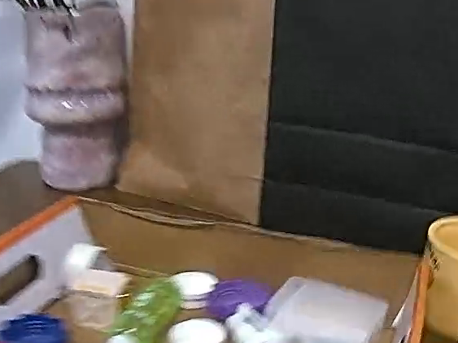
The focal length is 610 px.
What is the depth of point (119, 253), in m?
0.574
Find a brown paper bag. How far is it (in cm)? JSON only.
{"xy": [199, 100], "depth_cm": 69.7}
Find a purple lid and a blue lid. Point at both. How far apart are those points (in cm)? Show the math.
Purple lid: at (240, 297), depth ≈ 50.0 cm
Blue lid: at (34, 333), depth ≈ 45.0 cm
Gap in the image plane ≈ 16.2 cm
Depth gap = 50.0 - 45.0 = 5.0 cm
Straight-line distance = sqrt(gap in the image plane^2 + depth gap^2) = sqrt(16.2^2 + 5.0^2) = 17.0 cm
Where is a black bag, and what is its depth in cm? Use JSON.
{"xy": [394, 92], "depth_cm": 55.5}
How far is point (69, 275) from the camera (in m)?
0.507
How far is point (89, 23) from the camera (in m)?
0.691
